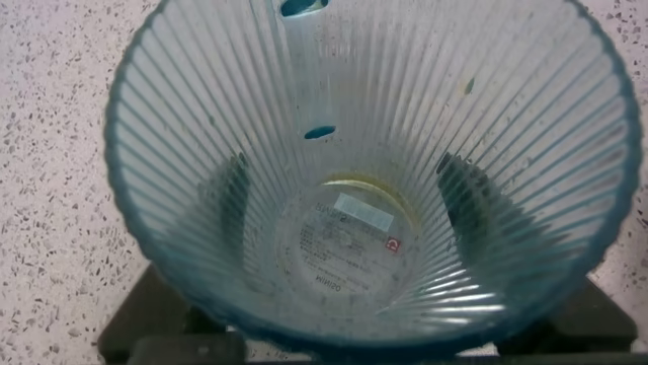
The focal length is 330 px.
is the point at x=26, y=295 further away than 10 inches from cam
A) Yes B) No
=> B
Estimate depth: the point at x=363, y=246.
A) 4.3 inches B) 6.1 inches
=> B
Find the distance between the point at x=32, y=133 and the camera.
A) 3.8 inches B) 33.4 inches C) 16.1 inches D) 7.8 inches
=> D
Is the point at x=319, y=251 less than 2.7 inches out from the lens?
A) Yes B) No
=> B
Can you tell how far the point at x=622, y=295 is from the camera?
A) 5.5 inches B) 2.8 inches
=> A
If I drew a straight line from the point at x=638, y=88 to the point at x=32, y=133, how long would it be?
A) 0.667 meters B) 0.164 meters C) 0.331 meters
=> C
